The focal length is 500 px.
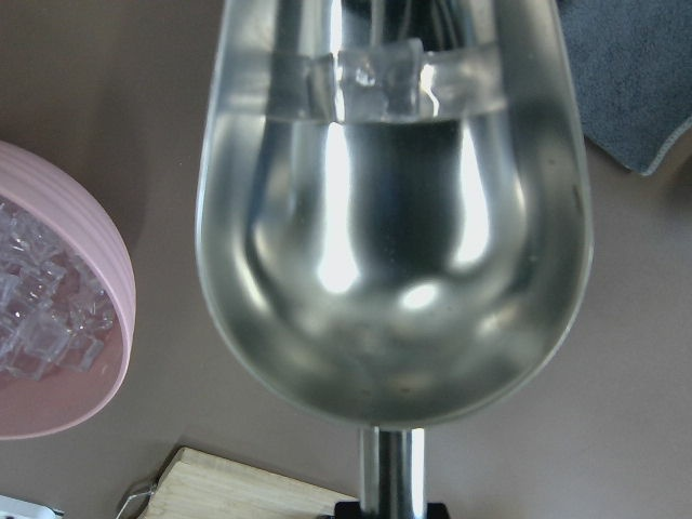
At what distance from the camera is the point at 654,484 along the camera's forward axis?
21.48 inches

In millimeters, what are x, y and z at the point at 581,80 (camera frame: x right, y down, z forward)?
(139, -105, 296)

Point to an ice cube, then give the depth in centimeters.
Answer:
(378, 76), 14.9 centimeters

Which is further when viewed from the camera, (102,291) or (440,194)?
(102,291)

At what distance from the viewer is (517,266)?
0.147m

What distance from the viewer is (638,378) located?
450 millimetres

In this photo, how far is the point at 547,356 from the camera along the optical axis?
0.141m

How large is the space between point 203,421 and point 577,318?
0.338 m

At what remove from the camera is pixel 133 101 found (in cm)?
29.8

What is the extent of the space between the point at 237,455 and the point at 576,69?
1.424 feet

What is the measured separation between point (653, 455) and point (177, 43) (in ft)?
1.887

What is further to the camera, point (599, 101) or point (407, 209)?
point (599, 101)

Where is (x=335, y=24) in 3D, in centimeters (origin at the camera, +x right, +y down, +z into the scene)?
(-0.3, -6.9, 14.8)

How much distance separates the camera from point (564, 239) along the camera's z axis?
5.98 inches

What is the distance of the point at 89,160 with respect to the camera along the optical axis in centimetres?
31.8

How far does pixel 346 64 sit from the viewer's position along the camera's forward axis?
15.0 cm

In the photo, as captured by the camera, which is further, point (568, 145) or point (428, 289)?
point (568, 145)

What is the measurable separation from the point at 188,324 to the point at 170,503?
22.4 cm
